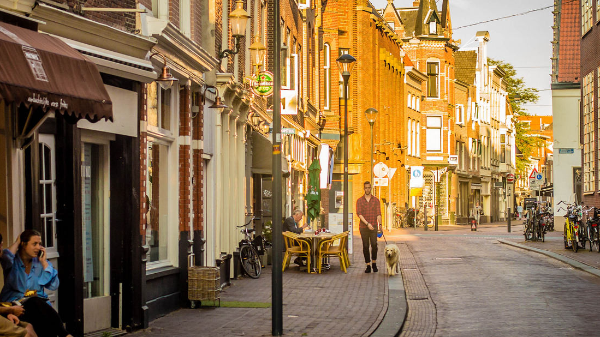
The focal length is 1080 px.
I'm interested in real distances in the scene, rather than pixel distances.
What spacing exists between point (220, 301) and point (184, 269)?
85 centimetres

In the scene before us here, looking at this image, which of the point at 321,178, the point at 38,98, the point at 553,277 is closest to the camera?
the point at 38,98

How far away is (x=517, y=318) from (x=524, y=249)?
18.3 meters

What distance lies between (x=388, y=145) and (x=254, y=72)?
3598 centimetres

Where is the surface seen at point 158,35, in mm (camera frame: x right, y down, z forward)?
(-1888, -1775, 14315)

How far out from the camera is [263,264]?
26.2 metres

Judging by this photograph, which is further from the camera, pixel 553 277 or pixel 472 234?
pixel 472 234

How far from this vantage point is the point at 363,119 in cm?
5484

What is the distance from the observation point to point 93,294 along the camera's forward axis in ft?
42.9

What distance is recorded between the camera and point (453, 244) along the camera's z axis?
36222mm

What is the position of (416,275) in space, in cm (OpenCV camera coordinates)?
(245, 225, 2288)

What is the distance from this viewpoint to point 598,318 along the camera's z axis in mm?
14451

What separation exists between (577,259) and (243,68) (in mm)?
9324

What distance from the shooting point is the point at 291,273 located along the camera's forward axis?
23.2m

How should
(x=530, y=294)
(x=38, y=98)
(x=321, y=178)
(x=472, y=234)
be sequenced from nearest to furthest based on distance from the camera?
(x=38, y=98) → (x=530, y=294) → (x=321, y=178) → (x=472, y=234)

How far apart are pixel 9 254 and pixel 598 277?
14512mm

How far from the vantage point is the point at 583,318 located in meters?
14.4

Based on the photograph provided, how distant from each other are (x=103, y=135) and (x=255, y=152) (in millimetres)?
12592

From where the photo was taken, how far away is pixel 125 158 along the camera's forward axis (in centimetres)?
1338

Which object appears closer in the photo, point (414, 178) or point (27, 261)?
point (27, 261)

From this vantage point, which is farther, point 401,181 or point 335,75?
point 401,181

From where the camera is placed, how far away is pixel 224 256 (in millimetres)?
20258

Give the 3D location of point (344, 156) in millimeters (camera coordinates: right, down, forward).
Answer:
(1353, -379, 33281)
